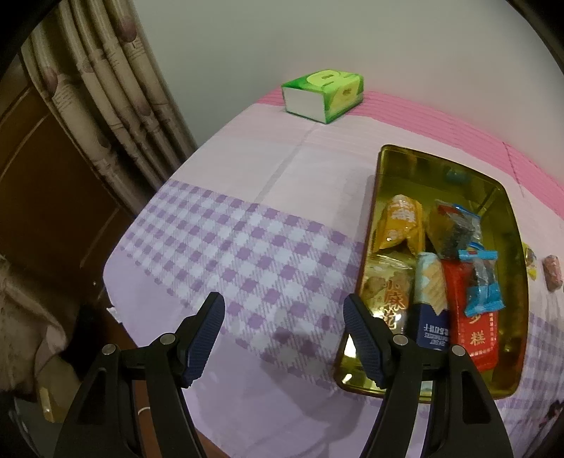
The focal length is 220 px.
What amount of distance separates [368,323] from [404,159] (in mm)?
201

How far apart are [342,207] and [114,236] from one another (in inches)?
42.65

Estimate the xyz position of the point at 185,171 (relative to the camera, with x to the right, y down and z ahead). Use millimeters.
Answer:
(-155, -106, 310)

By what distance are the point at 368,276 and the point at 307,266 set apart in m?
0.056

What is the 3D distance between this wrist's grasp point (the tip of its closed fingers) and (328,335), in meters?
0.066

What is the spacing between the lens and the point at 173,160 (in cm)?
82.3

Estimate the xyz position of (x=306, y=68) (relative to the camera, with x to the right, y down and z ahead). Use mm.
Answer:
(58, -407, 401)

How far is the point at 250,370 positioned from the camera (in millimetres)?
155

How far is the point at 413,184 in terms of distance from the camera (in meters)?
0.224

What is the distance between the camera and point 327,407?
5.13 inches

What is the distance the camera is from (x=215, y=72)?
507 millimetres

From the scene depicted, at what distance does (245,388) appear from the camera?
148mm

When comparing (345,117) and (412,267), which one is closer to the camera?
(412,267)

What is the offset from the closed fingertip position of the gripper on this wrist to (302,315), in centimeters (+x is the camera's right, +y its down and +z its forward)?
(1.7, 3.1, 4.3)

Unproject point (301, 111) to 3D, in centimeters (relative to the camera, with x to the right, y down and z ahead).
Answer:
(3.2, -22.1, 33.2)

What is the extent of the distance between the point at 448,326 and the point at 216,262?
0.224 meters

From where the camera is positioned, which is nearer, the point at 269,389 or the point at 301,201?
the point at 269,389

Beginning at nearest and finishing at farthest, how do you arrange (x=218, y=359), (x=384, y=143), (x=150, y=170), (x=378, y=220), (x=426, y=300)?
(x=426, y=300) → (x=218, y=359) → (x=378, y=220) → (x=384, y=143) → (x=150, y=170)

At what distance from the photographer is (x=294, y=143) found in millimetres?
296

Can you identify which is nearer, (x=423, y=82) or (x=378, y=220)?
(x=378, y=220)

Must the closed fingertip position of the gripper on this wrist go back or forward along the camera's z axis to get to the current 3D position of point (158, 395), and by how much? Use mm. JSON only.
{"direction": "back", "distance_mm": 86}

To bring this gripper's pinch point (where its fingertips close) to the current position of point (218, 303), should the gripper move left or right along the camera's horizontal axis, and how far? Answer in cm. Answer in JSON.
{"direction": "left", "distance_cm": 3.3}

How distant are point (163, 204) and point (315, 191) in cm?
21.3

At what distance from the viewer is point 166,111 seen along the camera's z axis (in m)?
0.679

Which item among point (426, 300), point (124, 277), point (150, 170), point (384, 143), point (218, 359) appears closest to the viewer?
point (426, 300)

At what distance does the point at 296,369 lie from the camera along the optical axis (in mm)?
151

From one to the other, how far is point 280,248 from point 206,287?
0.271 feet
